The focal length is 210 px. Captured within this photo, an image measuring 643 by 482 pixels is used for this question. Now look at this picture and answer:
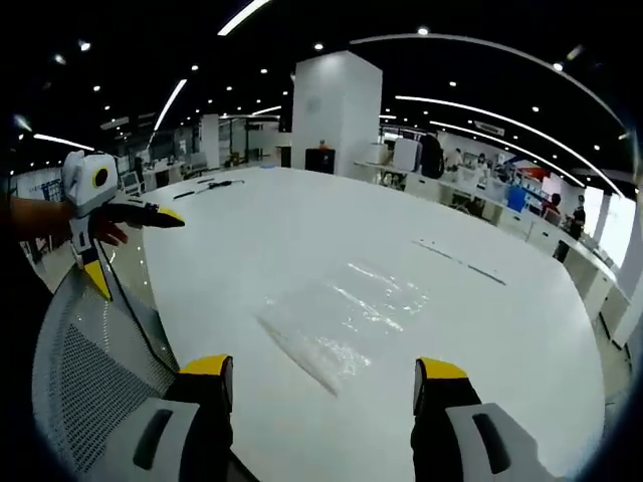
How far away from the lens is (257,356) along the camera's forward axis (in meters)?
0.234

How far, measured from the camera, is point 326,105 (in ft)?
7.640

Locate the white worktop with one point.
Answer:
(301, 231)

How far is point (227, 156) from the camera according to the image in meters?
5.490

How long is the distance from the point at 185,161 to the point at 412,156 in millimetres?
5532

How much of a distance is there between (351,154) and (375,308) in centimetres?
273.3

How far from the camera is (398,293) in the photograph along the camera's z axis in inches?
13.99

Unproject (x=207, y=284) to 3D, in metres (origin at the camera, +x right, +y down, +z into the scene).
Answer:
(-0.207, 0.048, 0.344)

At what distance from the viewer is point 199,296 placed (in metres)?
0.315

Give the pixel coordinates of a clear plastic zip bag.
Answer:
(347, 321)

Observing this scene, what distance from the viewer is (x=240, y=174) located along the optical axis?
141.6 centimetres

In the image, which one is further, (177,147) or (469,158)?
(177,147)

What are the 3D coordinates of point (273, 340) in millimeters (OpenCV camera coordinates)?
(-63, 108, 258)

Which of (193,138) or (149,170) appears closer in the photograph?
(149,170)

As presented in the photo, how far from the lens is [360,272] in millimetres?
408

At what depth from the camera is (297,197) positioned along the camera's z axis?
0.846m

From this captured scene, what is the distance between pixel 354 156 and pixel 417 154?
897 mm

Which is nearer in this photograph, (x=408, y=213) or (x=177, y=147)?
(x=408, y=213)

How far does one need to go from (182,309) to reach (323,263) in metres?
0.280
